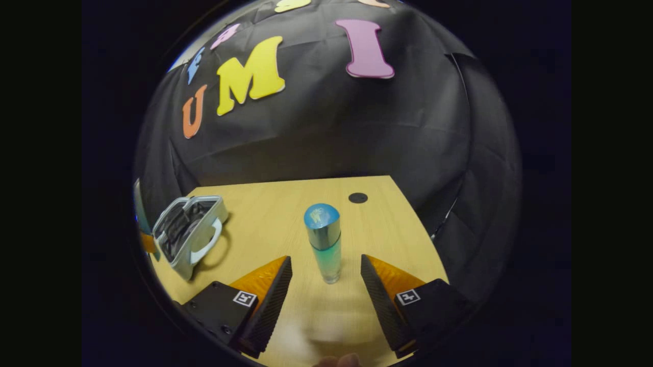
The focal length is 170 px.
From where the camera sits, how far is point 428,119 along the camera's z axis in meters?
0.471

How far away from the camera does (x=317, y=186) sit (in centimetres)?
61.1

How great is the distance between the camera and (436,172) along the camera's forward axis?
1.943 ft

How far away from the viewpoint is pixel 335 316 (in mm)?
211

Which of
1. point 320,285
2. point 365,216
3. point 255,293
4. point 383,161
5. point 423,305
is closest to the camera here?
point 423,305

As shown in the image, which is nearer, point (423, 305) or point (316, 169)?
point (423, 305)

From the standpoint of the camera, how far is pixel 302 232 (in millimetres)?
413

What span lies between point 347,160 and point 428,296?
0.602 m

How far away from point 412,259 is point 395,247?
0.168ft

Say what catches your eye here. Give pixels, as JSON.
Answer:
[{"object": "suitcase", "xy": [190, 233]}]

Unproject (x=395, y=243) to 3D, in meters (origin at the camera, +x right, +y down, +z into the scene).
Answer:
(0.162, 0.112, 0.334)

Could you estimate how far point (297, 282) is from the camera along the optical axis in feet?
0.925

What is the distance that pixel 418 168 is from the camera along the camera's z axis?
1.952ft

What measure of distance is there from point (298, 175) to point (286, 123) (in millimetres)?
243

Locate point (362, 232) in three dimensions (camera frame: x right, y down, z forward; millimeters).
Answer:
(96, 89, 383)

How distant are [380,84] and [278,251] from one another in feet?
2.159

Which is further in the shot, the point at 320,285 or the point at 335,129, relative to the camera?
the point at 335,129

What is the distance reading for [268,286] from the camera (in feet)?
0.292
